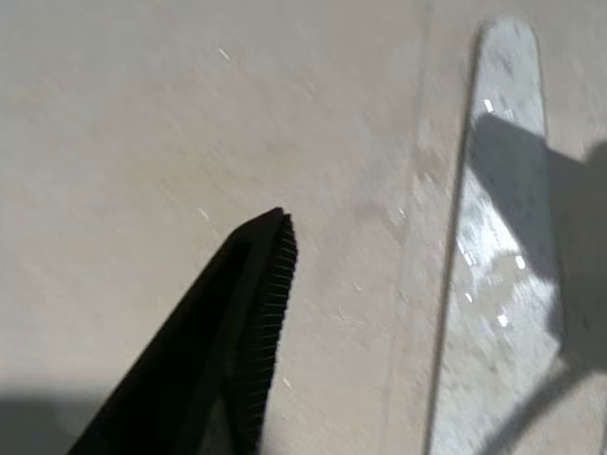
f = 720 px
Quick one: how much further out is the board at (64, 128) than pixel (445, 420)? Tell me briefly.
5.4 centimeters behind.
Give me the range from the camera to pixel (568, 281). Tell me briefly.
Roughly 15.4 centimeters.
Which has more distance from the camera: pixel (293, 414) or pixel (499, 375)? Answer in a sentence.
My answer is pixel (293, 414).
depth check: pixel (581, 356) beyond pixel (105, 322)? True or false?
False
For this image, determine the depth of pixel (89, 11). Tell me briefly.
Depth: 21.7 centimeters.
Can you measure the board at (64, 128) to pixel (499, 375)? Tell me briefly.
Roughly 14.5 centimeters.
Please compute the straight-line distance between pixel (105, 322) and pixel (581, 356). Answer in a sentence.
That's roughly 14.4 centimeters.
